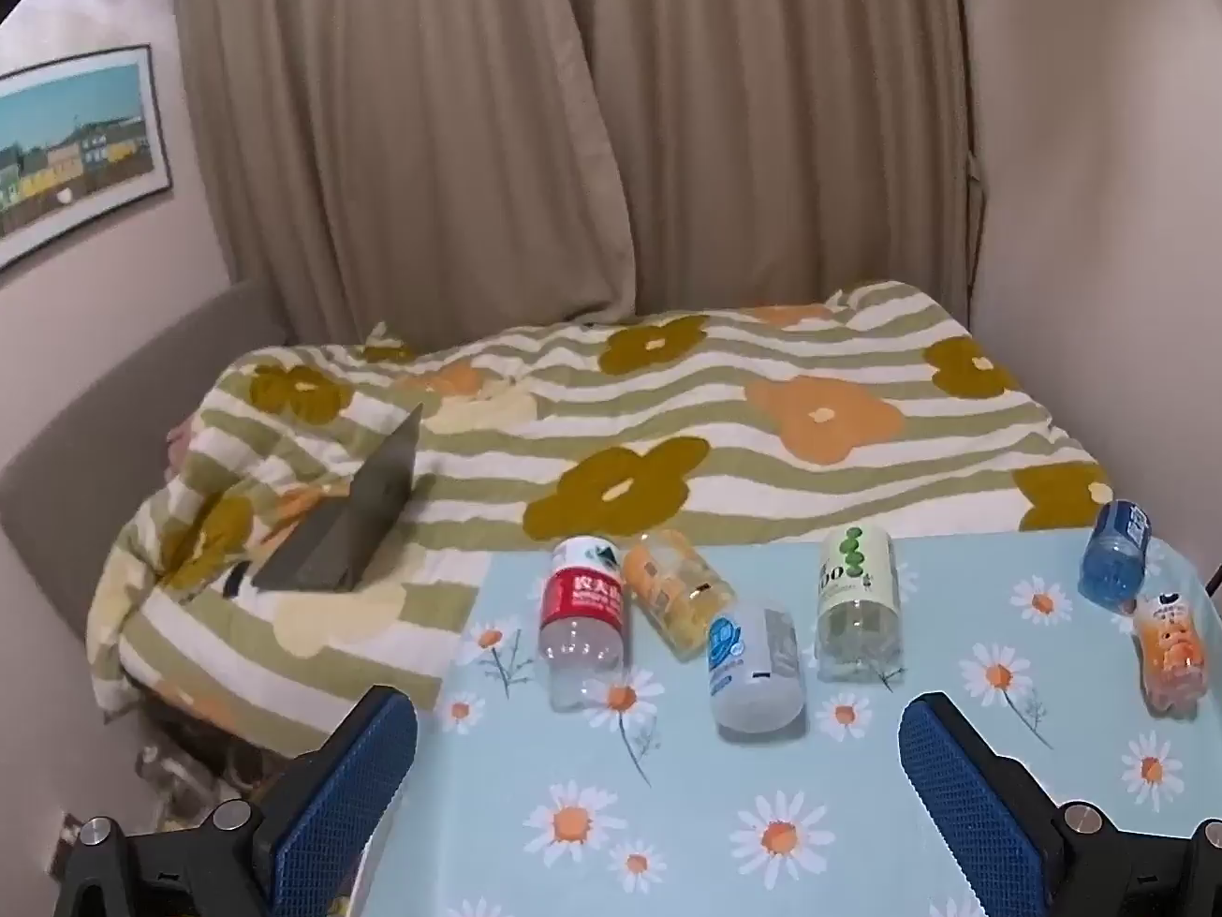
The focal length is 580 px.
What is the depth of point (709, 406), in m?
1.009
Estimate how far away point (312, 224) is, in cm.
129.0
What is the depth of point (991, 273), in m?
1.272
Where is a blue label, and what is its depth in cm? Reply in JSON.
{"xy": [725, 639], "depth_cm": 37.9}
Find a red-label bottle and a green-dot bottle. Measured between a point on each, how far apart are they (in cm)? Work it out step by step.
Red-label bottle: at (581, 624), depth ≈ 40.1 cm
Green-dot bottle: at (857, 613), depth ≈ 38.1 cm
Difference in the image plane ≈ 19.1 cm
Depth difference = 40.1 - 38.1 = 2.0 cm
Total distance = √(difference in the image plane² + depth difference²) = √(19.1² + 2.0²) = 19.2 cm
